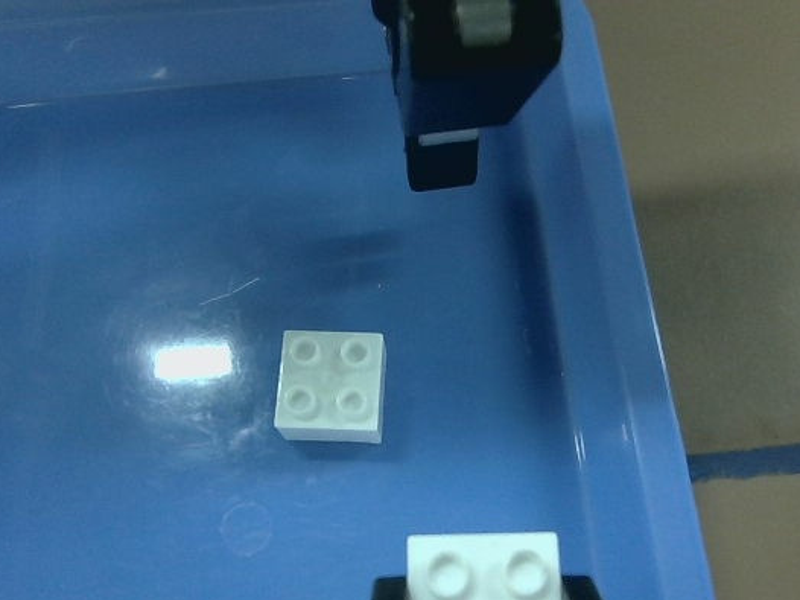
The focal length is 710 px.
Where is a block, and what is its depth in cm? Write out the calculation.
Location: (330, 372)
Edge pixels: (327, 441), (332, 333)
Size in pixels = √((332 - 327)² + (441 - 333)²) = 108 px
True size ≈ 3.5 cm
Distance from the camera = focal length · true size / size in pixels = 710 · 3.5 / 108 = 23.0 cm
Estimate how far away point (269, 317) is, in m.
0.250
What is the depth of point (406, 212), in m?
0.262
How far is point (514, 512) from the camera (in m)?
0.227
